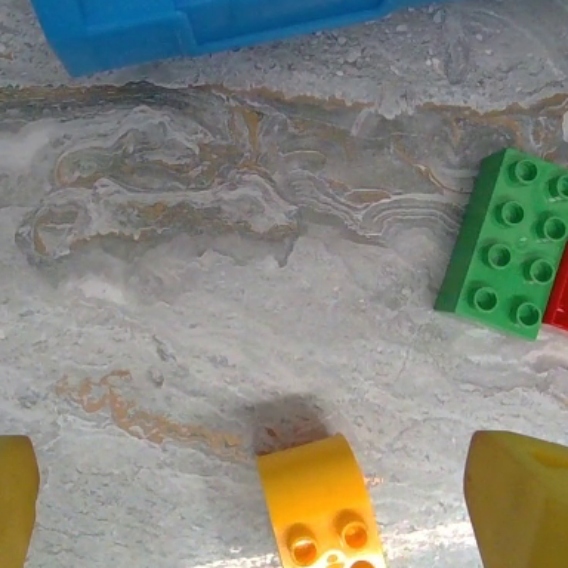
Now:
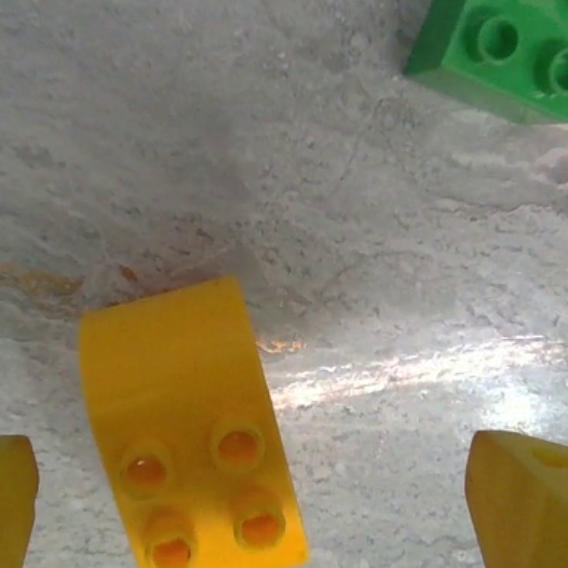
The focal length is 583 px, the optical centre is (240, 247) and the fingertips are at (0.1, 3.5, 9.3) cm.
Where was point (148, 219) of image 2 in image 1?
[284, 398]
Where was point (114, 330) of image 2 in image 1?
[281, 465]
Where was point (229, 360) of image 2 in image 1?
[348, 484]
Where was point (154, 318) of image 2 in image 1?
[304, 458]
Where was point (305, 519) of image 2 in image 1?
out of view
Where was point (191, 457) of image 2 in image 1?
[328, 545]
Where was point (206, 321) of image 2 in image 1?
[332, 462]
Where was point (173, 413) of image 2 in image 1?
[318, 516]
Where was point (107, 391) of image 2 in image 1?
[280, 501]
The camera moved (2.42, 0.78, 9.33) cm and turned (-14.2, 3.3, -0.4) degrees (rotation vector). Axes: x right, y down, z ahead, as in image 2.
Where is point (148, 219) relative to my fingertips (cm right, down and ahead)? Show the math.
Match in image 1: (284, 398)
Lens distortion: small
Without the rotation = (284, 398) rotated by (14.2, -3.3, 0.4) degrees = (249, 250)
Disparity in x = 249 − 148 = 101 px
Pixels from centre = 249 − 240 = 9 px
Depth = (focal length × move right − pixels from centre × move ahead) ÷ disparity = (583 × 2.42 − 9 × 9.33) ÷ 101 = (1410.86 − 83.97) ÷ 101 = 1326.89 ÷ 101 = 13.1 cm
Right of the camera = (x − centre x) × depth ÷ focal length = (148 − 240) × 13.1 ÷ 583 = -2.1 cm
Down from the camera = (y − centre y) × depth ÷ focal length = (219 − 247) × 13.1 ÷ 583 = -0.6 cm
Offset = (right, down, depth) − fingertips = (-2.1, -0.6, 13.1) − (0.1, 3.5, 9.3) = (-2.2, -4.1, 3.8) cm
If I closed now, would that point be between the fingertips? no
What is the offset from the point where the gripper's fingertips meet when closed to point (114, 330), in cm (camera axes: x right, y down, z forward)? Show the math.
Match in image 1: (281, 465)
Lens distortion: small
Without the rotation = (281, 465) rotated by (14.2, -3.3, 0.4) degrees = (245, 311)
Disparity in x = 245 − 114 = 131 px
Pixels from centre = 245 − 240 = 5 px
Depth = (focal length × move right − pixels from centre × move ahead) ÷ disparity = (583 × 2.42 − 5 × 9.33) ÷ 131 = (1410.86 − 46.65) ÷ 131 = 1364.21 ÷ 131 = 10.4 cm
Right of the camera = (x − centre x) × depth ÷ focal length = (114 − 240) × 10.4 ÷ 583 = -2.2 cm
Down from the camera = (y − centre y) × depth ÷ focal length = (330 − 247) × 10.4 ÷ 583 = 1.5 cm
Offset = (right, down, depth) − fingertips = (-2.2, 1.5, 10.4) − (0.1, 3.5, 9.3) = (-2.3, -2.0, 1.1) cm
If I closed now, would that point be between the fingertips? no
